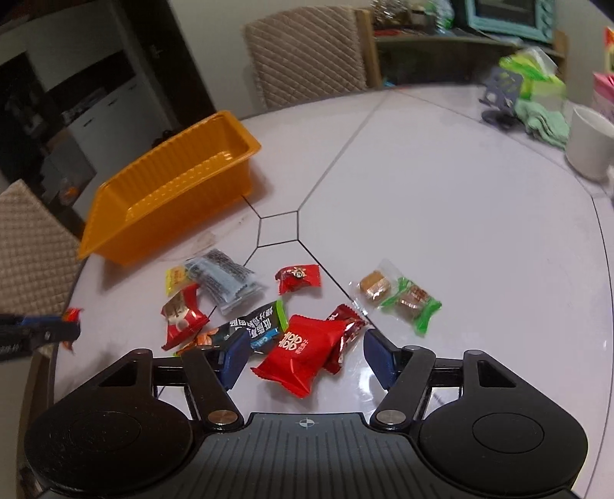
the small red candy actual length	0.038 meters
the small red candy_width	0.021 meters
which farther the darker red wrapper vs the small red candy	The small red candy
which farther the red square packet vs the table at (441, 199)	The table
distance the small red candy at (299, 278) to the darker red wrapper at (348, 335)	0.066 meters
